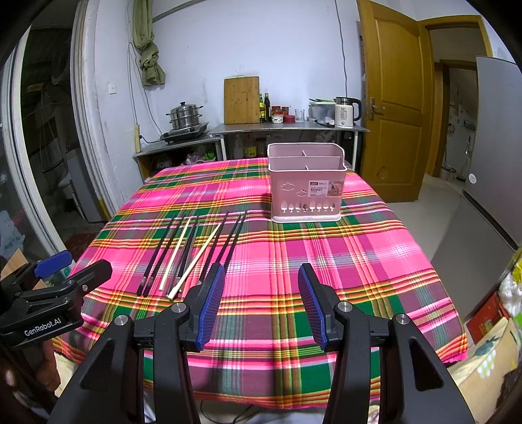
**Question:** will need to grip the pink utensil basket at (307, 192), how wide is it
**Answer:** 14.2 cm.

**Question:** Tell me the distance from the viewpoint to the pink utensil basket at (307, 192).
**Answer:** 37.1 cm.

